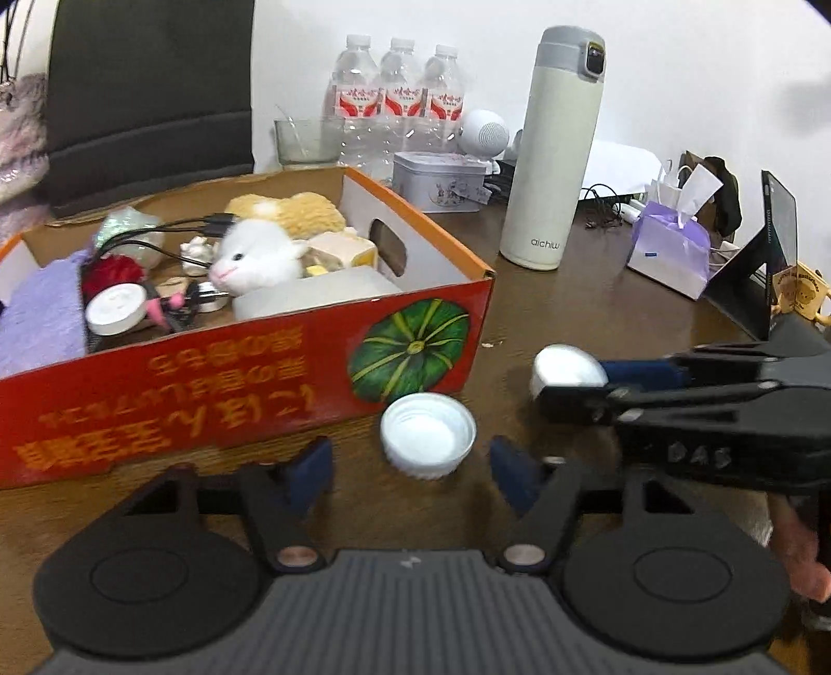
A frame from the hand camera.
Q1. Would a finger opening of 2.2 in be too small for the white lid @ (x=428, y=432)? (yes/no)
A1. No.

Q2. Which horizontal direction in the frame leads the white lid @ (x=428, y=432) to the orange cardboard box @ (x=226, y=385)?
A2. Left.

